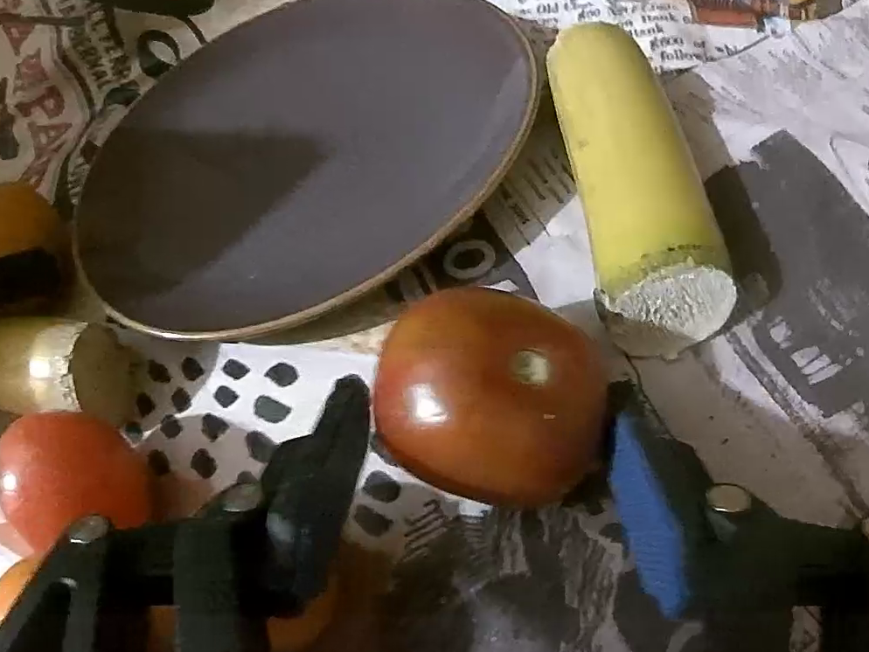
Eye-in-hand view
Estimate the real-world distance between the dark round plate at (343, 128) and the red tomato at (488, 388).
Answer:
~5.6 in
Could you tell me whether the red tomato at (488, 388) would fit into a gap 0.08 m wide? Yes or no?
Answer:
yes
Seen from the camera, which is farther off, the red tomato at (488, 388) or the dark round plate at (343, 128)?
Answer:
the dark round plate
